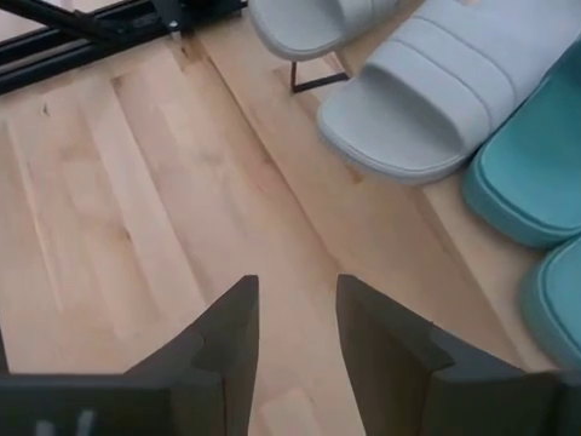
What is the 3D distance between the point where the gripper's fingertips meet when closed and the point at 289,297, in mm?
293

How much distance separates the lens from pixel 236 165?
1.512 ft

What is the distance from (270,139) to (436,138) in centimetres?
25.4

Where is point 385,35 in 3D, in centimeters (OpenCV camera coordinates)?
(7.4, -14.4, 31.1)

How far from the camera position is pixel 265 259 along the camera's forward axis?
41.2 centimetres

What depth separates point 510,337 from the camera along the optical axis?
238mm

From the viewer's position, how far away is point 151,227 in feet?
1.395

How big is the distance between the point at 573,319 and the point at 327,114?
0.187m

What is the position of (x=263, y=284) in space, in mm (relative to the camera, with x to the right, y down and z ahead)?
(-29, 68, 402)

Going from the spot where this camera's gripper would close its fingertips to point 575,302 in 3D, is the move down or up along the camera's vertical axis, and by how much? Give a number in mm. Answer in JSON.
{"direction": "down", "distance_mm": 27}

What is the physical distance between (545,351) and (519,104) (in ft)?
0.519

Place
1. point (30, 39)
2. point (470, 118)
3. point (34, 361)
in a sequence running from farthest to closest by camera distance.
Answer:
point (30, 39) > point (34, 361) > point (470, 118)

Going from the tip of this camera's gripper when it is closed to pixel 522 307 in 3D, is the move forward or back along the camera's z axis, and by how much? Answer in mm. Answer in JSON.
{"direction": "forward", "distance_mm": 128}

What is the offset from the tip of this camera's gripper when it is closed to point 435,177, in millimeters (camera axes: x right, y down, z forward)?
(92, -46, 153)

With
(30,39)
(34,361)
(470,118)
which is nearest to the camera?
(470,118)

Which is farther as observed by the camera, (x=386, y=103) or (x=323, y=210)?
(x=323, y=210)

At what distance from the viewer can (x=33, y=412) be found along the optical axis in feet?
0.106

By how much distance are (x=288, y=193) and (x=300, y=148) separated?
63 mm

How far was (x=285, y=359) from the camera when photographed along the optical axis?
37.1cm

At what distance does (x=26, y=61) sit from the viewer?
0.507 meters

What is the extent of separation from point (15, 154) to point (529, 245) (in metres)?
0.544

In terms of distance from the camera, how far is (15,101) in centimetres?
49.4

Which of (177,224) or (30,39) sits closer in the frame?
(177,224)

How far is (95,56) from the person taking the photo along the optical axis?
0.522m

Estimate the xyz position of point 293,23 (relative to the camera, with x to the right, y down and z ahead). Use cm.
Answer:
(0.2, -15.1, 30.2)

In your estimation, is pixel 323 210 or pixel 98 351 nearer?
pixel 98 351

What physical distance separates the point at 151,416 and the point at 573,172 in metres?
0.295
